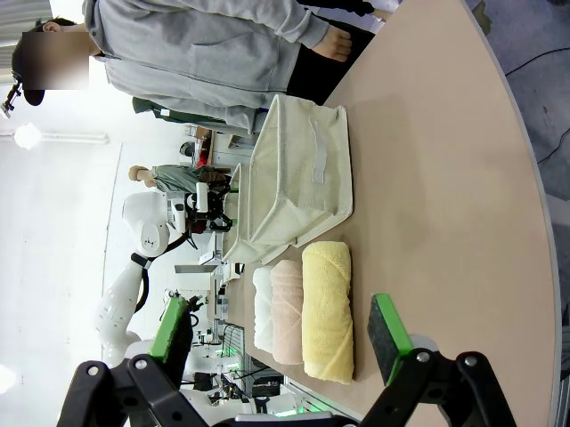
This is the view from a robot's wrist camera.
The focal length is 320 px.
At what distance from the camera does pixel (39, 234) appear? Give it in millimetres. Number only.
4443
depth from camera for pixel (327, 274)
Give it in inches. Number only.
19.0
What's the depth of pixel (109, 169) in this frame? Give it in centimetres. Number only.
528.0
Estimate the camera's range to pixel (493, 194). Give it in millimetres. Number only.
266
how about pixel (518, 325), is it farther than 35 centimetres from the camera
no
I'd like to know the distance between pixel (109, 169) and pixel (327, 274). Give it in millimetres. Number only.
5903
